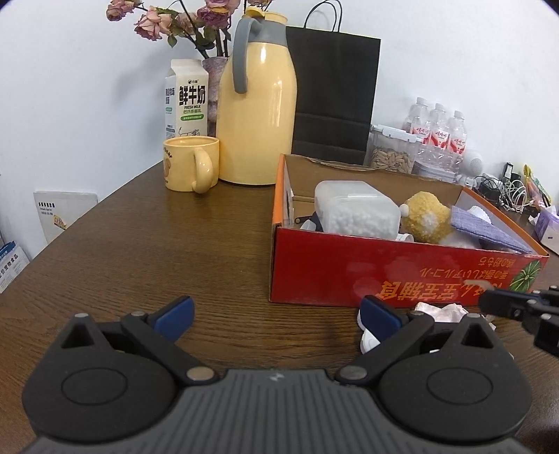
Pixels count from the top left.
The red cardboard box at (384,276) and the yellow plush toy at (425,213) are 12.3 centimetres apart.
The black paper bag at (332,94) sits 48.5 centimetres from the camera.
Of point (386,382) and point (465,116), the camera is farther from point (465,116).
The vector from the yellow thermos jug at (259,105) to the black paper bag at (332,94) has a length of 20.3 centimetres.
The z-distance from the camera to the yellow plush toy at (425,213) is 25.9 centimetres.
The 3D distance between point (465,116) and point (211,214) comes to 73.9 centimetres.
